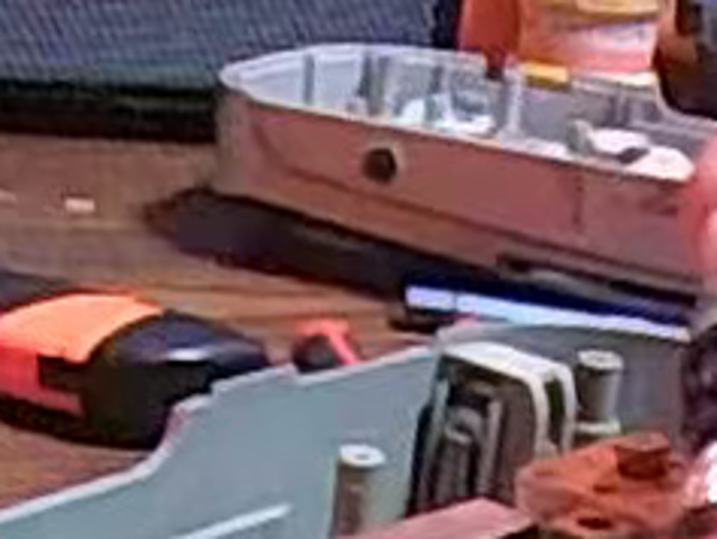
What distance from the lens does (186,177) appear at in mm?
622

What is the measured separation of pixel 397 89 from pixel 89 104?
9.2 centimetres

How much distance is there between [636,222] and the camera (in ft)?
1.668

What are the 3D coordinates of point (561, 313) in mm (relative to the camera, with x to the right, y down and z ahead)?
(46, 10, 523)

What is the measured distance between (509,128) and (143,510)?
336 millimetres

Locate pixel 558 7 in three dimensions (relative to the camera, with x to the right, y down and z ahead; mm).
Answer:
(65, -86, 748)

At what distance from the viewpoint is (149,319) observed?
1.426 ft

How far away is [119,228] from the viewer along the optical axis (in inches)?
22.11

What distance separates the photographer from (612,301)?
52.1cm

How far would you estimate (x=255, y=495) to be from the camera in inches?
12.43

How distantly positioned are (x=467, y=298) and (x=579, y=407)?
0.565 feet

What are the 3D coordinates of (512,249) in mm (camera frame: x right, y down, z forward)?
(35, -5, 522)

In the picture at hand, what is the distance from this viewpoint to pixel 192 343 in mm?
431

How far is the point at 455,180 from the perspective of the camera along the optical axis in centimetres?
52.0

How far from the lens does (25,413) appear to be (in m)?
0.433

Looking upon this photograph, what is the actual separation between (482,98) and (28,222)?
0.449 feet
